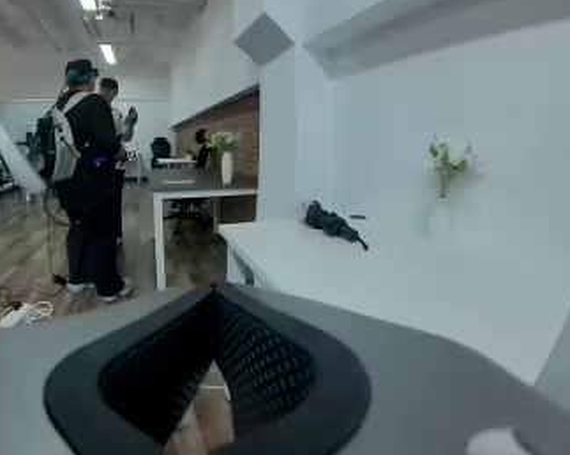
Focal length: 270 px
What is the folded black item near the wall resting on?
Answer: A white table
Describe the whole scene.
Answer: This is an office-like room with white walls, a wood-look floor and a section of brick wall. Two people stand on the left, one wearing a backpack, near a desk with a vase of flowers. On the right is a white table with a folded black umbrella and another vase of white flowers, and a dark part with mesh-textured inner surfaces fills the foreground.
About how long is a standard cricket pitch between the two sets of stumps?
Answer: A cricket pitch is about 20 metres long, or 22 yards.
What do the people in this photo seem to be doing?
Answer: Standing together, one holding up a handheld device
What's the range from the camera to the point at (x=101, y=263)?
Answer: 1.45 m
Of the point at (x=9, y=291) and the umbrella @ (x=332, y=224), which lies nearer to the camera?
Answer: the umbrella @ (x=332, y=224)
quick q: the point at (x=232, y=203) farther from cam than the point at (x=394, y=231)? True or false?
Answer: true
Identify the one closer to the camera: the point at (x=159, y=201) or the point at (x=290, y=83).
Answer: the point at (x=290, y=83)
